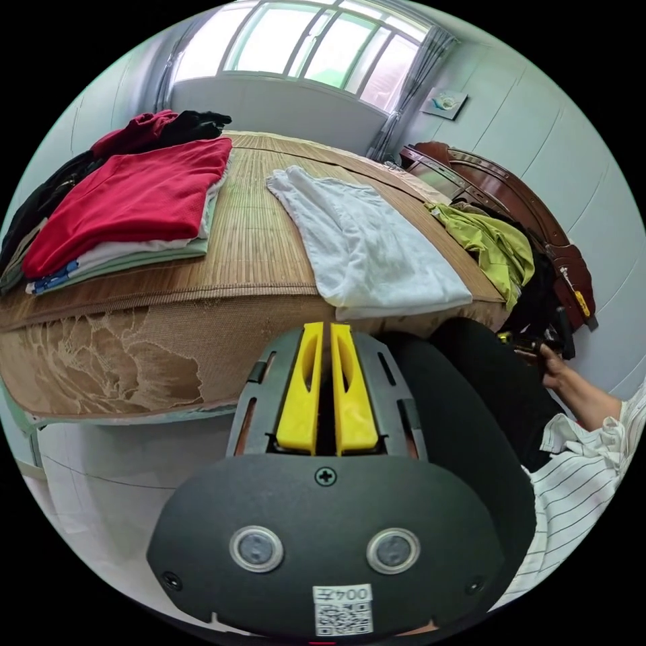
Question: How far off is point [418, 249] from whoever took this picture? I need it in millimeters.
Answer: 406 mm.

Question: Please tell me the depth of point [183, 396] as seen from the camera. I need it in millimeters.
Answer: 234 mm.

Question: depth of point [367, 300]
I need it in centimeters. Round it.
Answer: 23 cm.

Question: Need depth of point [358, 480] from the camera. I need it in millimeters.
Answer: 45 mm.

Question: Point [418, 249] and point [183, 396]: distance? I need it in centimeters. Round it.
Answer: 56 cm.

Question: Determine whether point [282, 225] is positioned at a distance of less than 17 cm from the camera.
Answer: No.

